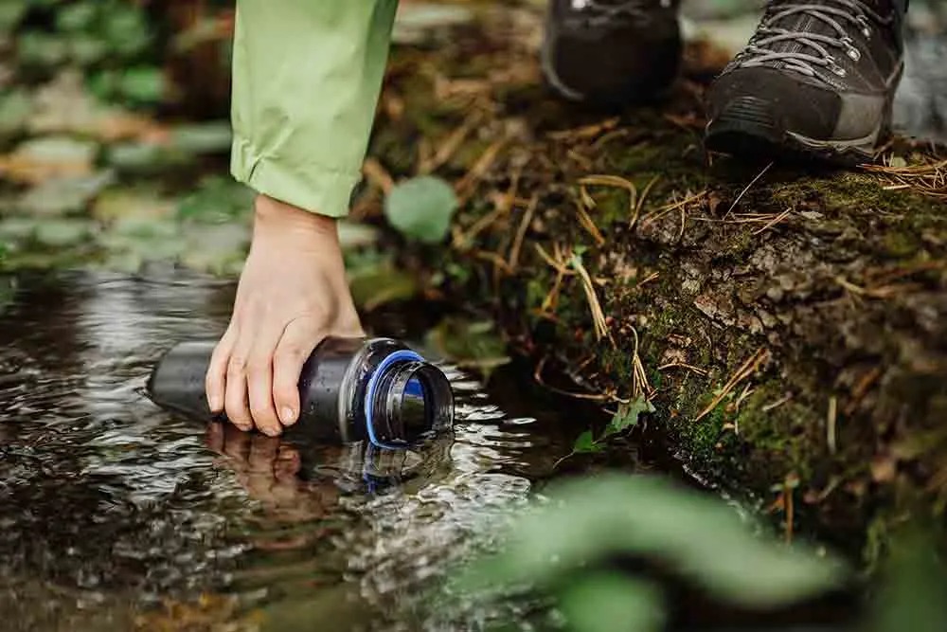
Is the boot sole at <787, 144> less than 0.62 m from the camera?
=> no
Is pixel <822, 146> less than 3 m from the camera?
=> yes
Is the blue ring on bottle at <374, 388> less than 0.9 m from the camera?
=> no
